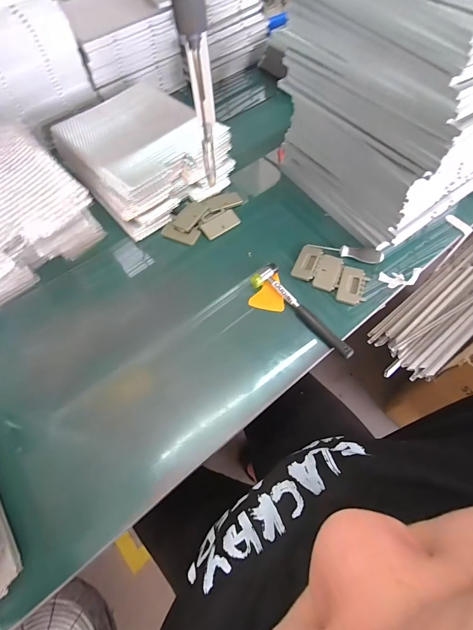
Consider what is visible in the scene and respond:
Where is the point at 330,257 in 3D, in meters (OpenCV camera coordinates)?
(0.203, -0.122, 0.667)

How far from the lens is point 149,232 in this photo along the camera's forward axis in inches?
28.71

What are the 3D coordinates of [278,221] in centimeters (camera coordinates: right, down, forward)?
(12.3, -26.8, 90.4)

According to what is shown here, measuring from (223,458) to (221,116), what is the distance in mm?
1165

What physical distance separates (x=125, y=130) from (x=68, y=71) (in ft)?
0.760

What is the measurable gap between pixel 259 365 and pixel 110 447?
0.371 m

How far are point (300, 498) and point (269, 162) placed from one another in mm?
784

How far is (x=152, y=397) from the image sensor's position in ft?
2.385

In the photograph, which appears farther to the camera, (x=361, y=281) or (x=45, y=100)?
(x=45, y=100)

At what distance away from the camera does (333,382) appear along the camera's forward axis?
48.96 inches

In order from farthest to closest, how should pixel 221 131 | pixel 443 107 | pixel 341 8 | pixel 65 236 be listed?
pixel 221 131, pixel 65 236, pixel 341 8, pixel 443 107

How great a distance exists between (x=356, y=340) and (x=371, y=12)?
1.043 m

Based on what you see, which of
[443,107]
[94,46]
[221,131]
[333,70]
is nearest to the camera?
[443,107]

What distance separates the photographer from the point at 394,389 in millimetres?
1160

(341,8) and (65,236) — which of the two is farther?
(65,236)

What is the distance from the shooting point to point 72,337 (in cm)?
68.6

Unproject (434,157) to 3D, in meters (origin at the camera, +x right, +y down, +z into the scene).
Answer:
(0.276, -0.219, 0.428)

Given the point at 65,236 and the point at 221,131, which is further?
the point at 221,131

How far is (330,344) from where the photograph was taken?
58.4 cm

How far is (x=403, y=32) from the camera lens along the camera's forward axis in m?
0.387

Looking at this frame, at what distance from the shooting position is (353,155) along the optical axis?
0.568m

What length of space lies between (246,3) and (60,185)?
33.12 inches

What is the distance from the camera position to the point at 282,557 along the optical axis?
0.272m
